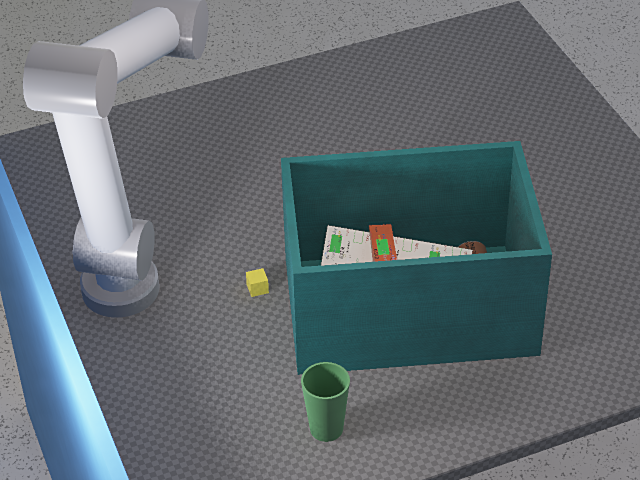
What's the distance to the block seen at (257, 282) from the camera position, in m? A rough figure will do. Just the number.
2.5
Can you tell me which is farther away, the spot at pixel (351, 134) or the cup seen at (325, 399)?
spot at pixel (351, 134)
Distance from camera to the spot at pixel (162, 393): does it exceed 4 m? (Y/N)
N.
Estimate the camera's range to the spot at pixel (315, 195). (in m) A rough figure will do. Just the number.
2.5
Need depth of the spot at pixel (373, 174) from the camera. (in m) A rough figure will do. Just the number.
2.5
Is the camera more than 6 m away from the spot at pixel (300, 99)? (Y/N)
N.
